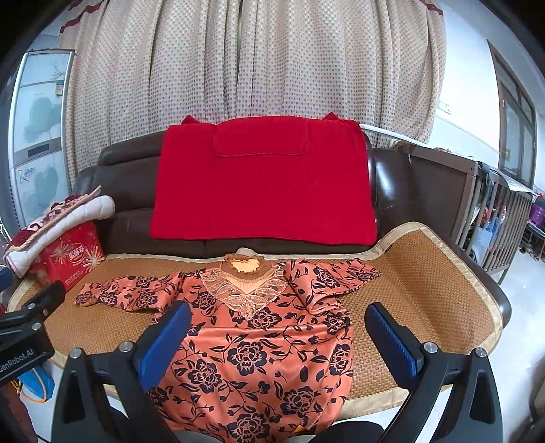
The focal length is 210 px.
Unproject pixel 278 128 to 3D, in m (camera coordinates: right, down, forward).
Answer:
(0.012, -0.456, 0.781)

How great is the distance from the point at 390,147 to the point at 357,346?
1.129m

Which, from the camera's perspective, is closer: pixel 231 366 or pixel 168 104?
pixel 231 366

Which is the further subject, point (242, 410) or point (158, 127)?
point (158, 127)

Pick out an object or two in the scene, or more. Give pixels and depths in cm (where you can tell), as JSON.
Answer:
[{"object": "red towel", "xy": [266, 184], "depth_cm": 76.5}, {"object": "woven sofa mat", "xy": [409, 290], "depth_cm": 55.7}, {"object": "lace collar", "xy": [247, 305]}, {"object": "red box", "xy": [72, 256]}, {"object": "wooden crib", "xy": [494, 218]}]

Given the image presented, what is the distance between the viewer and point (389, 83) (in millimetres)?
826

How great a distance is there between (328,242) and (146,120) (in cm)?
113.7

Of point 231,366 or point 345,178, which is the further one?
point 345,178

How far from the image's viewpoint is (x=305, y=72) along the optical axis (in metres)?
0.861

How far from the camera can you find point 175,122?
90.8cm

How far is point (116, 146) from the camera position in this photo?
0.779m

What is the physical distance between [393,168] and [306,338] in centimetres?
92.1

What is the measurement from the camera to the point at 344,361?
1.143 feet

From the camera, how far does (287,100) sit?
932mm

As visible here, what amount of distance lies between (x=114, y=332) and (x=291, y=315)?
1.479ft

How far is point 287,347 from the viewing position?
1.235ft

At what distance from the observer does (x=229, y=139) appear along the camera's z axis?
77.4cm

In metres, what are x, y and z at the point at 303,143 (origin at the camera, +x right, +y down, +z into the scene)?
(0.114, -0.389, 0.782)
